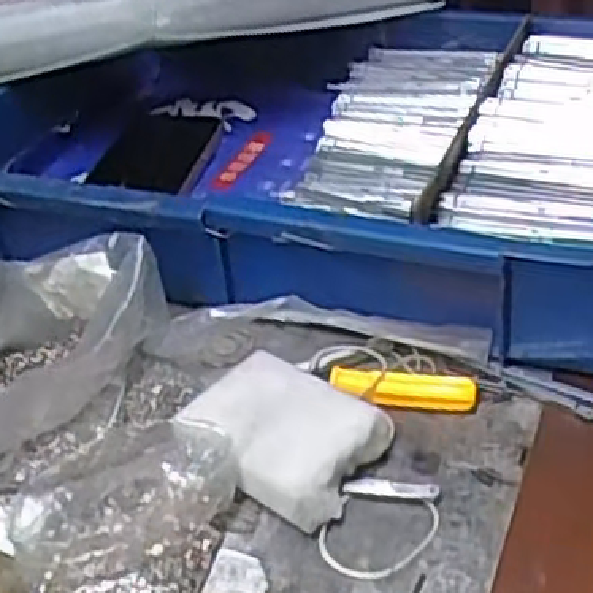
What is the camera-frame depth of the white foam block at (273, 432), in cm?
45.4
